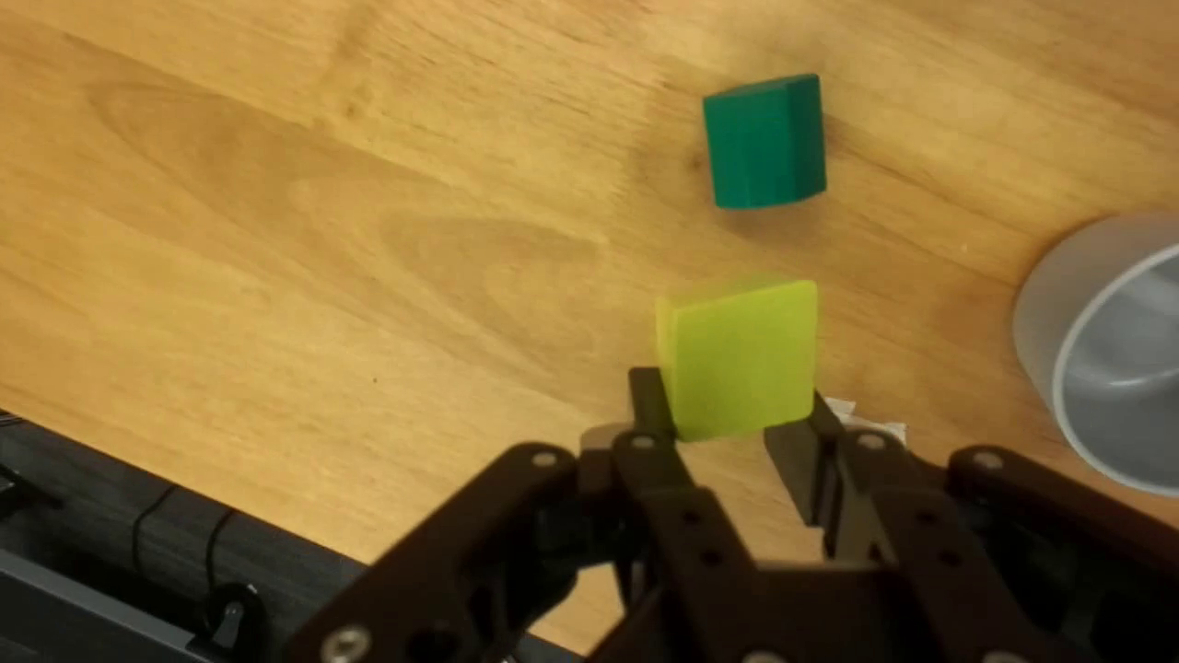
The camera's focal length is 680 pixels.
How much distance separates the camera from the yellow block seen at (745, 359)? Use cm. 14.4 centimetres
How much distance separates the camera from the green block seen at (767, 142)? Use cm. 21.7 centimetres
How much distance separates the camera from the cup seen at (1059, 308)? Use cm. 21.3 centimetres
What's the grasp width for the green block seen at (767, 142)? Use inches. 1.5 inches
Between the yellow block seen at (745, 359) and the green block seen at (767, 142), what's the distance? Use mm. 102 millimetres
